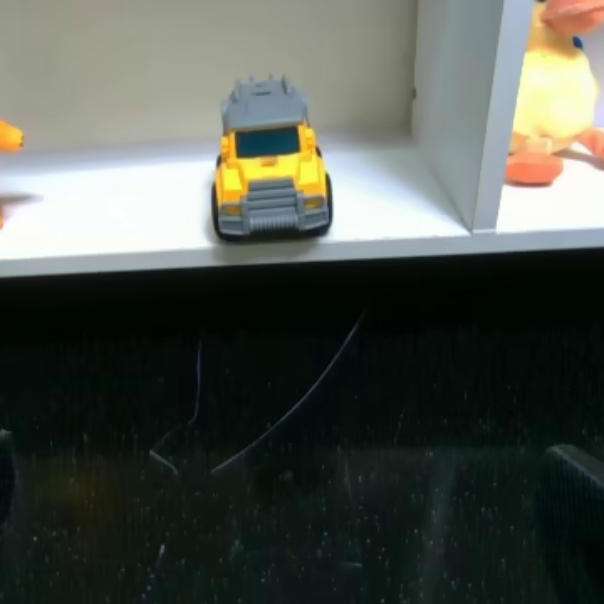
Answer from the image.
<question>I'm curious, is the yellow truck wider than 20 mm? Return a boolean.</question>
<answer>true</answer>
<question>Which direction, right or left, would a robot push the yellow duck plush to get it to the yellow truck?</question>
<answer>left</answer>
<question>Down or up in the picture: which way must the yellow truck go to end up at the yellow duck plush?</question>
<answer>up</answer>
